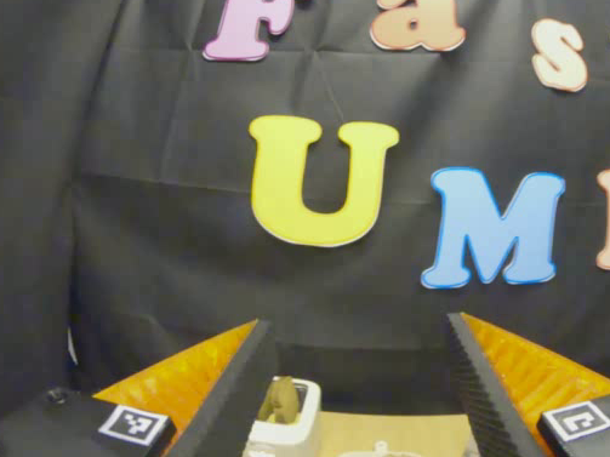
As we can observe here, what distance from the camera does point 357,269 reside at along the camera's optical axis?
2.988 ft

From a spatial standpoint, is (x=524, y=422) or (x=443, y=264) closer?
(x=524, y=422)

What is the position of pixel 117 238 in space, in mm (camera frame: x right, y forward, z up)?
(-510, 969, -52)

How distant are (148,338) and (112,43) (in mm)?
976

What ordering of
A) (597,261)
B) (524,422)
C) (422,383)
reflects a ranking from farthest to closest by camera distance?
(422,383) > (597,261) > (524,422)

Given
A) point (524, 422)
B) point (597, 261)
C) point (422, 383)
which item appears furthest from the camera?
point (422, 383)

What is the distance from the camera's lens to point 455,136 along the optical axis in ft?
2.78

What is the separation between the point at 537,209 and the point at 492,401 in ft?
2.92

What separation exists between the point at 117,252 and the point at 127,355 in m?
0.36

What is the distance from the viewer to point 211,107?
3.048 ft

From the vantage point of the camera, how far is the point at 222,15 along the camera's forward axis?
36.10 inches

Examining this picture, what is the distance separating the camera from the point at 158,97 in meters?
0.94

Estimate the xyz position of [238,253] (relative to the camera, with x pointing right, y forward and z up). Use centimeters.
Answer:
(-16.3, 93.9, -7.4)

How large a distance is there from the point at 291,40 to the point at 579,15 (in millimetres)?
851

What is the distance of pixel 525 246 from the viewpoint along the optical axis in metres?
0.83

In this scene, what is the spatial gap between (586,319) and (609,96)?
2.240 feet

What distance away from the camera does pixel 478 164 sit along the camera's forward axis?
83.8 cm

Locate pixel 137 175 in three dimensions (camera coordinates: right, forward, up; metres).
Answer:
(-0.450, 0.958, 0.141)

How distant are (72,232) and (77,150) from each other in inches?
10.28

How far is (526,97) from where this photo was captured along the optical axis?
2.620 ft

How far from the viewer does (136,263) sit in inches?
38.20

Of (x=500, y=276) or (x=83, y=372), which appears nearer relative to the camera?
(x=500, y=276)
